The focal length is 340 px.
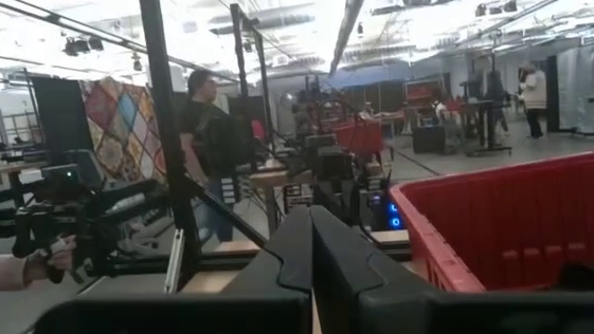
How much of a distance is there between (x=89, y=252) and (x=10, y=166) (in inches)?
120.84

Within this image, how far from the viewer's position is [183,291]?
72.0 cm

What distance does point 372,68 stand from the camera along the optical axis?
5980 mm

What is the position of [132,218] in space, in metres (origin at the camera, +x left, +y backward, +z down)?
(0.446, -0.904, 0.139)

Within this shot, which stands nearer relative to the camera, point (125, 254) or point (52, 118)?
point (125, 254)

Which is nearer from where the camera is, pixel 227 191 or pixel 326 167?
pixel 326 167

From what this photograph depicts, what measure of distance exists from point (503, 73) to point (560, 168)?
6.338 m

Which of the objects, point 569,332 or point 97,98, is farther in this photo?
point 97,98

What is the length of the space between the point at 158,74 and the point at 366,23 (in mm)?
5709

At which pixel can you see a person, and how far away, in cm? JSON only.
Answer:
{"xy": [207, 127], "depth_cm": 215.0}

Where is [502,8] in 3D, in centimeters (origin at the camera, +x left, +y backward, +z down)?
(-330.3, -565.3, -255.4)

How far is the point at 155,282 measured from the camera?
775 millimetres

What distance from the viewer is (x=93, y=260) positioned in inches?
32.65

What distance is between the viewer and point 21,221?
66.3 centimetres

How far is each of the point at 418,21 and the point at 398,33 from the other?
1.184 feet

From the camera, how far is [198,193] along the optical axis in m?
0.782

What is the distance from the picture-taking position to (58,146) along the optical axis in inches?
111.91

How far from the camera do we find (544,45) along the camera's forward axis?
5699 millimetres
